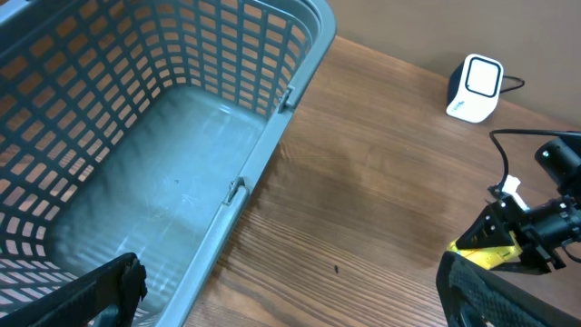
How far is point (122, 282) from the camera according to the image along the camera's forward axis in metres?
0.084

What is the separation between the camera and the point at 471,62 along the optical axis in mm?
639

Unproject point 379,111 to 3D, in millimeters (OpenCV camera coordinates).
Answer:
(196, -117, 651)

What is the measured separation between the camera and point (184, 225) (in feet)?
1.495

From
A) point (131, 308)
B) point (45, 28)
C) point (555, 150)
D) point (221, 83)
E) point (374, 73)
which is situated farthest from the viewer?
point (374, 73)

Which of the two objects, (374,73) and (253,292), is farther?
(374,73)

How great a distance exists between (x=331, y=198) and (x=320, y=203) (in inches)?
0.94

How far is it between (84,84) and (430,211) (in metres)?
0.598

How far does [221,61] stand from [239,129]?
0.405ft

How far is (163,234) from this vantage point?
44.5 centimetres

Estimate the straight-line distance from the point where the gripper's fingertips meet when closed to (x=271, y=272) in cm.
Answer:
40.2

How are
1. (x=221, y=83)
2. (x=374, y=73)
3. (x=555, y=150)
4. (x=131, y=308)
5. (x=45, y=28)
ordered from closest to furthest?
1. (x=131, y=308)
2. (x=45, y=28)
3. (x=555, y=150)
4. (x=221, y=83)
5. (x=374, y=73)

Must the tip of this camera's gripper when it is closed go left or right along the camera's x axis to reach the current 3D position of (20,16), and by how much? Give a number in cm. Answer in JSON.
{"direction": "left", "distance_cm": 26.6}

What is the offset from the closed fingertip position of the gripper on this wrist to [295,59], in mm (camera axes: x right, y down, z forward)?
(7, -178, 311)

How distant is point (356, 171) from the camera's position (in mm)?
575

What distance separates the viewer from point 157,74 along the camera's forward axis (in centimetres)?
50.6

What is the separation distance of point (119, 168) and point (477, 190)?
0.672 m

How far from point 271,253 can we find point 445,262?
0.417 metres

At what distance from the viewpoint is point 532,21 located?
58.4 cm

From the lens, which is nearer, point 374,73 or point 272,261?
point 272,261

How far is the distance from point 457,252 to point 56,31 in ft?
1.992

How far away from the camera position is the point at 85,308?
0.070 m

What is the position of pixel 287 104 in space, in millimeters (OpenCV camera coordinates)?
(-4, -55, 272)

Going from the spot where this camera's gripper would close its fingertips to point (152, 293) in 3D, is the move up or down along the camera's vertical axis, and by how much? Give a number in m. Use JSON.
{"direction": "down", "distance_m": 0.148}

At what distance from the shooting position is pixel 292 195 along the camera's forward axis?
1.750 feet

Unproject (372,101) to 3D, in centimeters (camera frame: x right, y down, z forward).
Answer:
(18.3, -14.1, 66.0)

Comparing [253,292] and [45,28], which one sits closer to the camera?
[45,28]
